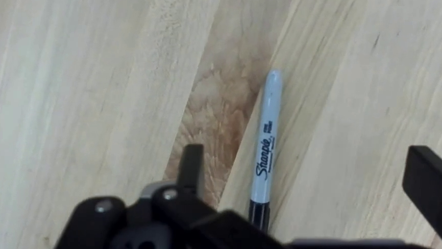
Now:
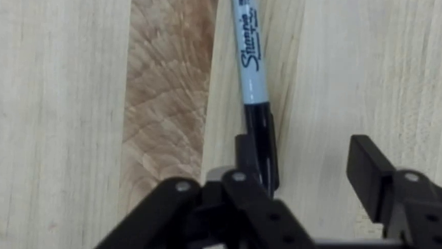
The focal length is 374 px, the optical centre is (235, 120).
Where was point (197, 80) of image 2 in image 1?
[221, 171]
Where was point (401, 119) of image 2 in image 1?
[364, 235]
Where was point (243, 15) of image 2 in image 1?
[264, 139]
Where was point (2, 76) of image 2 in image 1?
[79, 135]
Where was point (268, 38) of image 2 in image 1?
[280, 153]
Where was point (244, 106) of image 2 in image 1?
[250, 200]
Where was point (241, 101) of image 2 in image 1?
[249, 196]
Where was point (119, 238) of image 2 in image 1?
on the gripper
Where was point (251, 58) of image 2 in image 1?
[263, 170]
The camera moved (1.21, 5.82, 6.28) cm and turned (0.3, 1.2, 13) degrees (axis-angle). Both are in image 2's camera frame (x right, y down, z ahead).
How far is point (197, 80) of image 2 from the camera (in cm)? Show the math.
Same point in image 1: (221, 171)
Lens distortion: small
Corrected for the turn = (221, 171) rotated by (-0.3, -1.2, -13) degrees = (225, 176)
Disparity in y = 176 - 80 = 96 px
Pixels from centre = 176 - 120 = 56 px
Depth = (focal length * move down - pixels from centre * move ahead) / disparity = (374 * 5.82 - 56 * 6.28) / 96 = (2176.68 - 351.68) / 96 = 1825 / 96 = 19.0 cm
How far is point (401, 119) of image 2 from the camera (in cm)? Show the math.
Same point in image 1: (364, 235)
Lens distortion: small
Corrected for the turn = (364, 235) rotated by (-0.3, -1.2, -13) degrees = (378, 205)
Disparity in y = 205 - 119 = 86 px
Pixels from centre = 205 - 120 = 85 px
Depth = (focal length * move down - pixels from centre * move ahead) / disparity = (374 * 5.82 - 85 * 6.28) / 86 = (2176.68 - 533.8) / 86 = 1642.88 / 86 = 19.1 cm
